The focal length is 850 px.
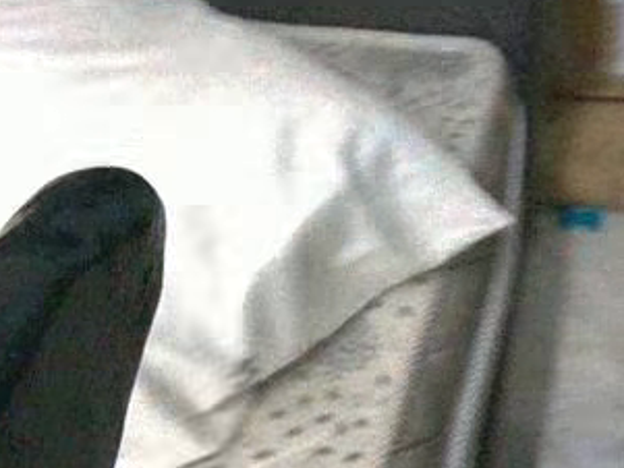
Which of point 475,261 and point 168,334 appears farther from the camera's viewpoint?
point 475,261

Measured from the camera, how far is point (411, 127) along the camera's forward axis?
0.525 m

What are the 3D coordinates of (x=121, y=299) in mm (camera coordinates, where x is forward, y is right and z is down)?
(90, -19, 7)

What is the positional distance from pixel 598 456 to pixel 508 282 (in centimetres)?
34.6

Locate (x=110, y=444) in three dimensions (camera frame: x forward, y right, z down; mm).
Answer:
(91, -21, 22)

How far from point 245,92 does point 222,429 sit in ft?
0.648

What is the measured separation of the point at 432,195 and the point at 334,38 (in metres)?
0.324

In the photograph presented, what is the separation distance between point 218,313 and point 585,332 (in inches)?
26.42

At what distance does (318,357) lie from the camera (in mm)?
544

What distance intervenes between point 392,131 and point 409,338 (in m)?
0.135

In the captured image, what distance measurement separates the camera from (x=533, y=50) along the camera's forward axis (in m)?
0.770

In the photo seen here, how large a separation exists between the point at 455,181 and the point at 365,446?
16.9 centimetres

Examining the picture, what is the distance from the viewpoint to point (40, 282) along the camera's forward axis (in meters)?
0.074

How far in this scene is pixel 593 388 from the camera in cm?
95.7

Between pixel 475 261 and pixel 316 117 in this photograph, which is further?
pixel 475 261

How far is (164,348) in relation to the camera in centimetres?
45.8

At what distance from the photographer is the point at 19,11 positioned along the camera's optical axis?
1.840 ft

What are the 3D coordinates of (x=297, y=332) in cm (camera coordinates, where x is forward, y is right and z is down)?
(50.7, -0.7, 5.8)

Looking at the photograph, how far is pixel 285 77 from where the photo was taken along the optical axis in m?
0.518

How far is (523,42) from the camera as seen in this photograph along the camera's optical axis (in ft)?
2.480
